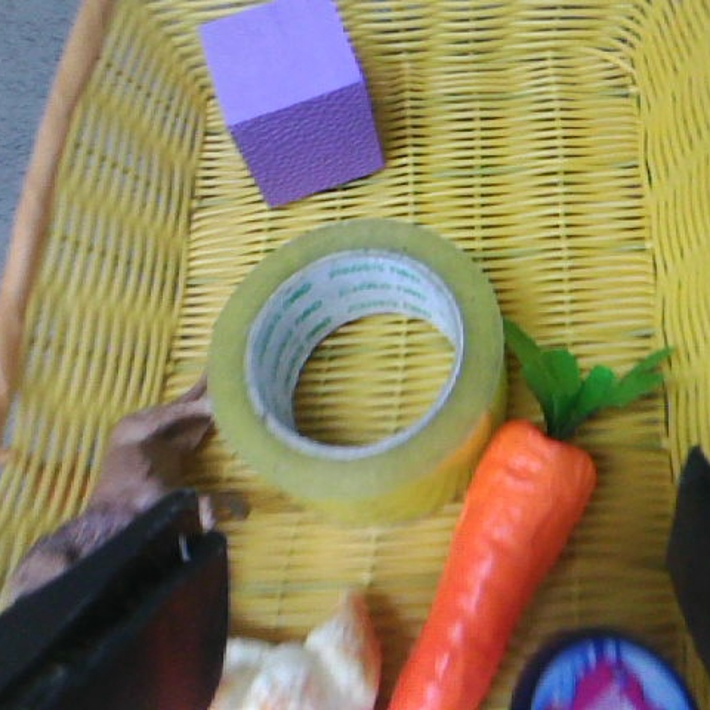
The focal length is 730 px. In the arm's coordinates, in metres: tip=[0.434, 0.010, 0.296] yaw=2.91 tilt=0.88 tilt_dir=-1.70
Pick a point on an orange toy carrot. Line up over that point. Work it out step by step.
Orange toy carrot: pixel (499, 549)
Going straight down, the gripper lands at: (504, 646)
Gap right in the image ≈ 0.002 m
Gap up in the image ≈ 0.028 m
Image right, in the arm's axes = (cos(yaw), sin(yaw)) = (cos(2.91), sin(2.91)) = (-0.973, 0.230)
Image up, in the arm's axes = (-sin(yaw), cos(yaw)) = (-0.230, -0.973)
Move = gap right * image right + gap up * image up = 0.002 * (-0.973, 0.230) + 0.028 * (-0.230, -0.973) = (-0.008, -0.027) m
Target = tip + move = (0.434, 0.010) + (-0.008, -0.027) = (0.426, -0.017) m
Distance to move = sqrt((-0.008)^2 + (-0.027)^2) = 0.028 m
Already lined up (within 0.02 m)? 0.028 >= 0.02, so no
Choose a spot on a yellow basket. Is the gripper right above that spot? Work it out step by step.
Yellow basket: pixel (706, 252)
Going straight down, the gripper lands at: (504, 646)
Gap right in the image ≈ 0.088 m
Gap up in the image ≈ 0.136 m
Image right, in the arm's axes = (cos(yaw), sin(yaw)) = (cos(2.91), sin(2.91)) = (-0.973, 0.230)
Image up, in the arm's axes = (-sin(yaw), cos(yaw)) = (-0.230, -0.973)
Move = gap right * image right + gap up * image up = 0.088 * (-0.973, 0.230) + 0.136 * (-0.230, -0.973) = (-0.117, -0.112) m
Target = tip + move = (0.434, 0.010) + (-0.117, -0.112) = (0.317, -0.102) m
Distance to move = sqrt((-0.117)^2 + (-0.112)^2) = 0.162 m
Lined up (within 0.02 m)? 0.162 >= 0.02, so no
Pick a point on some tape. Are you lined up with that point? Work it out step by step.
Tape: pixel (355, 363)
Going straight down, the gripper lands at: (504, 646)
Gap right in the image ≈ -0.059 m
Gap up in the image ≈ 0.122 m
Image right, in the arm's axes = (cos(yaw), sin(yaw)) = (cos(2.91), sin(2.91)) = (-0.973, 0.230)
Image up, in the arm's axes = (-sin(yaw), cos(yaw)) = (-0.230, -0.973)
Move = gap right * image right + gap up * image up = -0.059 * (-0.973, 0.230) + 0.122 * (-0.230, -0.973) = (0.029, -0.132) m
Target = tip + move = (0.434, 0.010) + (0.029, -0.132) = (0.463, -0.122) m
Distance to move = sqrt(0.029^2 + (-0.132)^2) = 0.135 m
Lined up (within 0.02 m)? 0.135 >= 0.02, so no
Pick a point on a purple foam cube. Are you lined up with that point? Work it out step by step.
Purple foam cube: pixel (292, 101)
Going straight down, the gripper lands at: (504, 646)
Gap right in the image ≈ -0.070 m
Gap up in the image ≈ 0.204 m
Image right, in the arm's axes = (cos(yaw), sin(yaw)) = (cos(2.91), sin(2.91)) = (-0.973, 0.230)
Image up, in the arm's axes = (-sin(yaw), cos(yaw)) = (-0.230, -0.973)
Move = gap right * image right + gap up * image up = -0.070 * (-0.973, 0.230) + 0.204 * (-0.230, -0.973) = (0.021, -0.215) m
Target = tip + move = (0.434, 0.010) + (0.021, -0.215) = (0.455, -0.205) m
Distance to move = sqrt(0.021^2 + (-0.215)^2) = 0.216 m
Lined up (within 0.02 m)? 0.216 >= 0.02, so no
